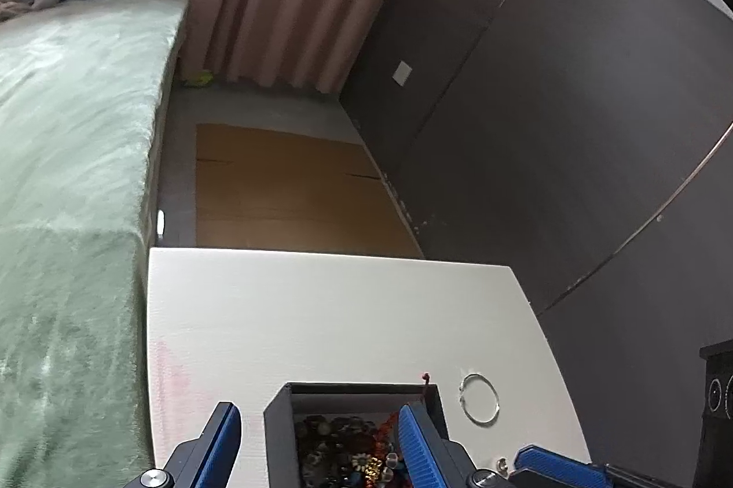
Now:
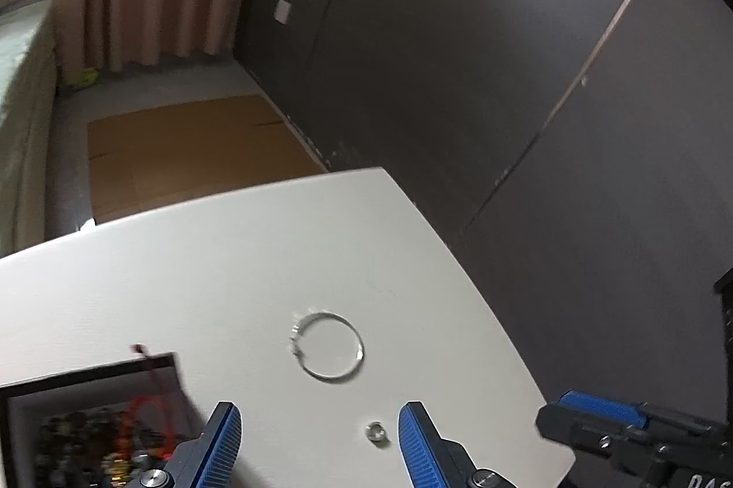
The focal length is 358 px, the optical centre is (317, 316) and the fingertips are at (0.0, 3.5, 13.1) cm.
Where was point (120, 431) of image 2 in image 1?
[377, 437]
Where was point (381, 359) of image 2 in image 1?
[508, 416]
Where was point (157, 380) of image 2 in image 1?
[416, 403]
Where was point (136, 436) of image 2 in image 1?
[387, 442]
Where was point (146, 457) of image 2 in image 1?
[396, 460]
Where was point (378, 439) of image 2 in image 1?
[503, 470]
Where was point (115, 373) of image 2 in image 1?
[393, 392]
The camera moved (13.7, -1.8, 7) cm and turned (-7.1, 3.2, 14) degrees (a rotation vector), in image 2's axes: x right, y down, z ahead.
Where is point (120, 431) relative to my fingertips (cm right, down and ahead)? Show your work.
Match in image 1: (377, 437)
Lens distortion: too large to triangulate
Depth by eye ≈ 15.3 cm
Right of the camera ≈ -9.9 cm
Down from the camera ≈ 5.8 cm
From the fingertips = (right, down, depth) - fingertips = (-9.9, 5.8, 15.3) - (0.0, 3.5, 13.1) = (-9.9, 2.3, 2.2) cm
Is that point where the fingertips would close? no
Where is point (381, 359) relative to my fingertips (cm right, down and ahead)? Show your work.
Match in image 1: (508, 416)
Lens distortion: too large to triangulate
Depth by eye ≈ 25.2 cm
Right of the camera = (x - centre x) * depth / focal length = (381 - 317) * 25.2 / 358 = 4.5 cm
Down from the camera = (y - centre y) * depth / focal length = (359 - 316) * 25.2 / 358 = 3.0 cm
From the fingertips = (right, down, depth) - fingertips = (4.5, 3.0, 25.2) - (0.0, 3.5, 13.1) = (4.5, -0.5, 12.1) cm
Is that point where the fingertips would close? no
